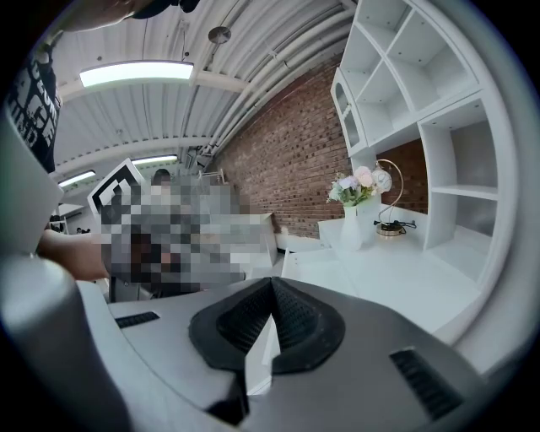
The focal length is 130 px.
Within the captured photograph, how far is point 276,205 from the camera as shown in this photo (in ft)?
6.93

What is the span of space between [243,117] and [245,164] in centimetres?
91.2

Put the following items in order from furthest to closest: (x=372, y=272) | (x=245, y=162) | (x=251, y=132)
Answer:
1. (x=245, y=162)
2. (x=251, y=132)
3. (x=372, y=272)

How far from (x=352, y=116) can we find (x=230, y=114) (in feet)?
6.50

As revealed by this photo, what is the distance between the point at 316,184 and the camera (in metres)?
1.49

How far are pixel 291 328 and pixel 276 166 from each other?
2.01 metres

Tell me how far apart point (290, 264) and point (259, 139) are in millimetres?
2104

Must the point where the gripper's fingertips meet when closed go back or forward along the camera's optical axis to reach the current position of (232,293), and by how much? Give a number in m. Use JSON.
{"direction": "back", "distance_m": 0.028}

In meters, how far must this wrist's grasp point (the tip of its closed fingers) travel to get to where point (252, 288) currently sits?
0.02

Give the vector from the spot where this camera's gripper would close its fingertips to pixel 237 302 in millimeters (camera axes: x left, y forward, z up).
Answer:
(13, -40, 0)

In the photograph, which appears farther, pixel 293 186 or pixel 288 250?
pixel 293 186

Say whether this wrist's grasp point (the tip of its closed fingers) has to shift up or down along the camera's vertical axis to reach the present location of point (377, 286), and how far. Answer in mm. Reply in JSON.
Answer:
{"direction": "down", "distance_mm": 160}

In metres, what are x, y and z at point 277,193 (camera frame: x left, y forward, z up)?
(-0.100, 2.030, 0.349)

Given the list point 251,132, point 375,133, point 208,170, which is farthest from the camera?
point 208,170

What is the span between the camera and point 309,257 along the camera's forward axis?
713 mm

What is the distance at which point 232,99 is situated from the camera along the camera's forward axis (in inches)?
71.91

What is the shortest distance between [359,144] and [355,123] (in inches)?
5.89

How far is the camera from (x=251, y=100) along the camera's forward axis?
1566 mm

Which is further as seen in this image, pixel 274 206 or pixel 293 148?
pixel 274 206

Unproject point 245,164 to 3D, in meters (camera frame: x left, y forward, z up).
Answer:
(0.508, 2.463, 1.042)

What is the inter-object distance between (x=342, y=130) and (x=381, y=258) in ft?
4.30

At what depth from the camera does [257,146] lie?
6.858ft

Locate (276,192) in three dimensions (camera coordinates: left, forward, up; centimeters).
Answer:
(-8.7, 203.4, 36.4)

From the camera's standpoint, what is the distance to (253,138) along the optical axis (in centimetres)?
212.0

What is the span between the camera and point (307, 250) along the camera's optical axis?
183.3 cm

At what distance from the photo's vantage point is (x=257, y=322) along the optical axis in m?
0.08

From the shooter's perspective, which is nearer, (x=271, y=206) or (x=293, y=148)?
(x=293, y=148)
